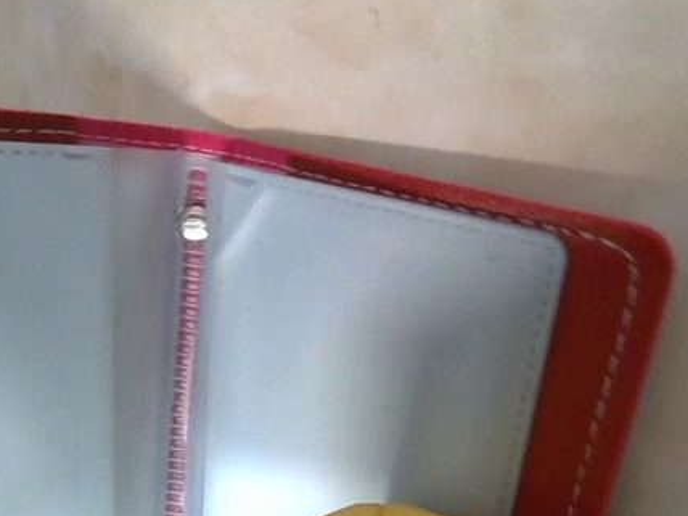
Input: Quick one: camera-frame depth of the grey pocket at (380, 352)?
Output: 0.094 meters
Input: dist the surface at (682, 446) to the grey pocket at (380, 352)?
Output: 0.043 meters
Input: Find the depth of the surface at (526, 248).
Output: 0.083 meters
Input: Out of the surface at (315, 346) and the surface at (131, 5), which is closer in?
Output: the surface at (315, 346)
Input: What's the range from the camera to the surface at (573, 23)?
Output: 0.079 meters
